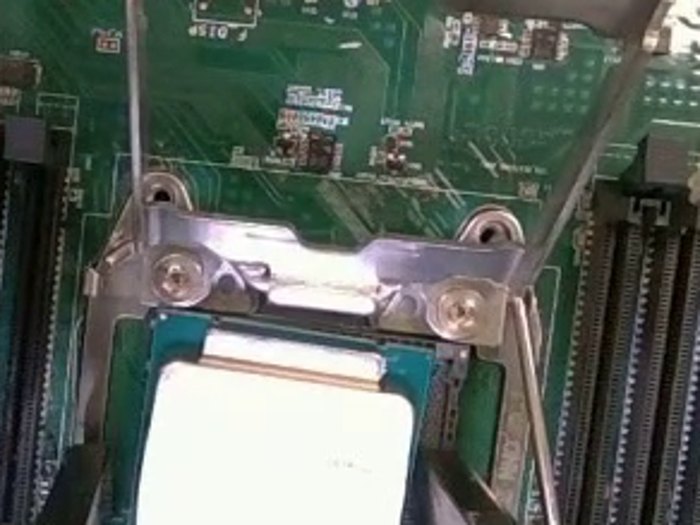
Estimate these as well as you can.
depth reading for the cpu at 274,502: 6 in
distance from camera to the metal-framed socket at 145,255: 6 in
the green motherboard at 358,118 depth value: 6 in
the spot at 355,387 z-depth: 6 in
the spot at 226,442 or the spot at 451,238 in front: the spot at 226,442
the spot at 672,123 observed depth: 6 in
